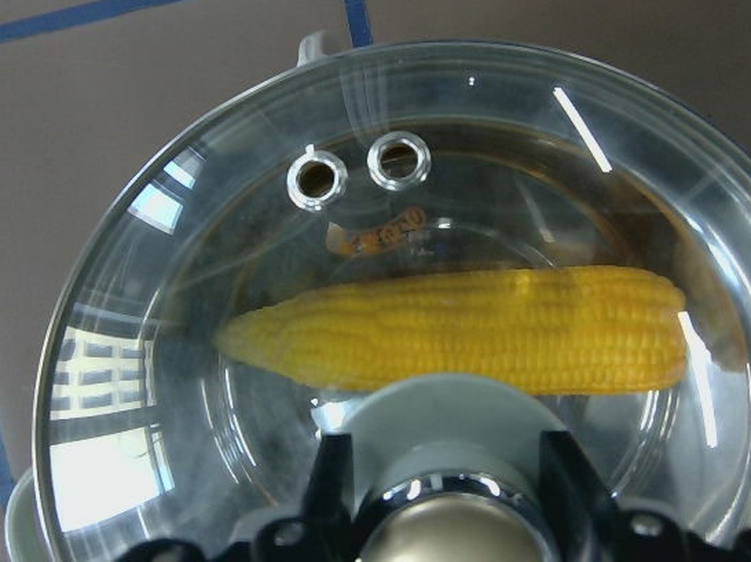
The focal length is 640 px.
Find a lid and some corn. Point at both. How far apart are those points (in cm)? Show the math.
Lid: pixel (162, 315), depth: about 21.1 cm
Corn: pixel (464, 329), depth: about 22.8 cm
Gap across the image: about 10.2 cm
Depth gap = 22.8 - 21.1 = 1.7 cm
Total distance = sqrt(gap across the image^2 + depth gap^2) = sqrt(10.2^2 + 1.7^2) = 10.3 cm
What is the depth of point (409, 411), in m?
0.15
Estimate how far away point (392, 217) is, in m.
0.27
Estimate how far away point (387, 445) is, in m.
0.15
